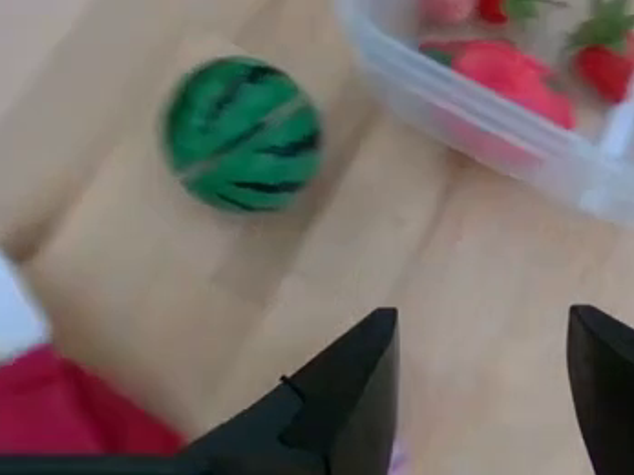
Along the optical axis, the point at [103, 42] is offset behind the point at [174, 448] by 47 mm.
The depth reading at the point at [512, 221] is 267 mm.
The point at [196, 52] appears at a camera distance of 285 mm.
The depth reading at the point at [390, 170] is 273 mm.
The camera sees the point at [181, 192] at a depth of 273 mm.
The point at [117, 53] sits 286 mm from the camera.
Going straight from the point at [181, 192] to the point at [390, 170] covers 92 mm.
